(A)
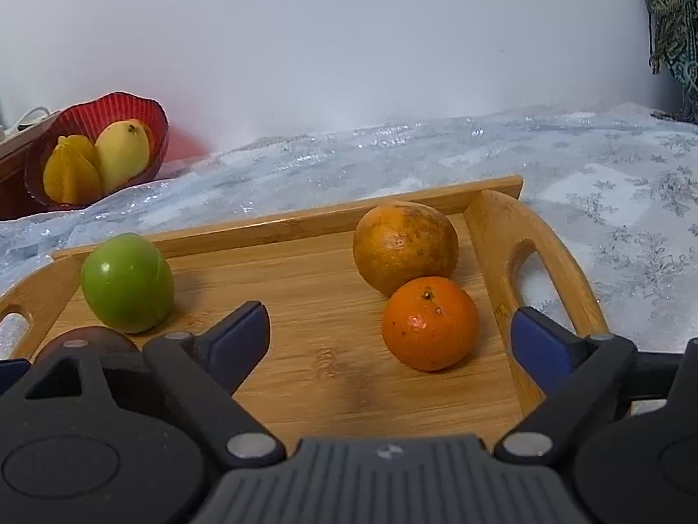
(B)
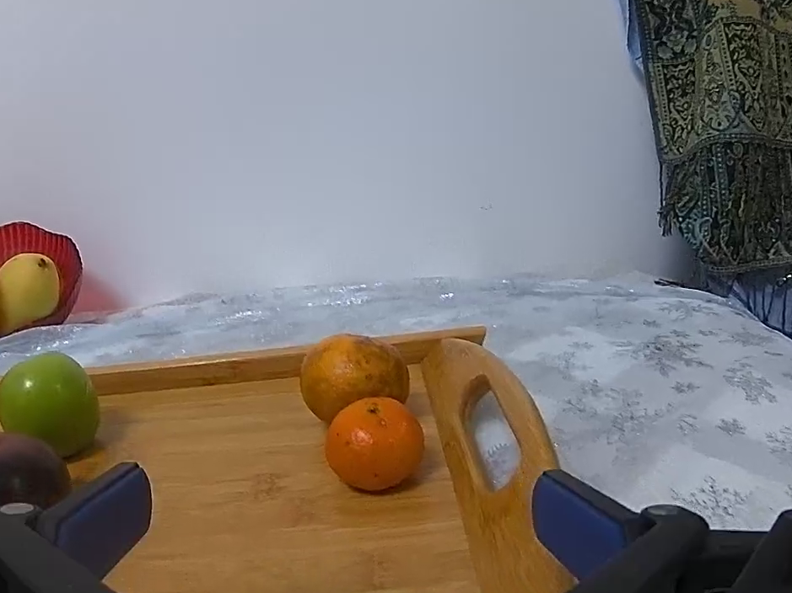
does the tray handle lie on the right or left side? right
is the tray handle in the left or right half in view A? left
